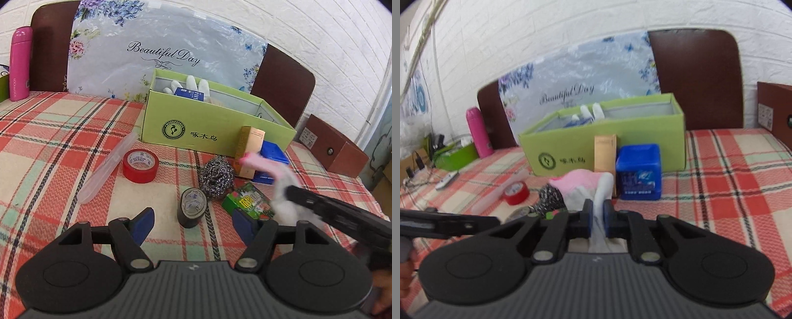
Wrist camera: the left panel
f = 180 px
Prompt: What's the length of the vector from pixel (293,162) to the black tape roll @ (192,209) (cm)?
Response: I get 34.2 centimeters.

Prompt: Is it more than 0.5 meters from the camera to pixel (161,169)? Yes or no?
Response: no

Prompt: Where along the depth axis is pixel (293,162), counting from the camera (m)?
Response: Roughly 0.410 meters from the viewpoint.

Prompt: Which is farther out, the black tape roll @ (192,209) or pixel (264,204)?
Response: Probably pixel (264,204).

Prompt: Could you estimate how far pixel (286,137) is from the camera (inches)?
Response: Close to 12.4 inches.

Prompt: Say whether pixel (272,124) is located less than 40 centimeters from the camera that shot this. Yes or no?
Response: yes

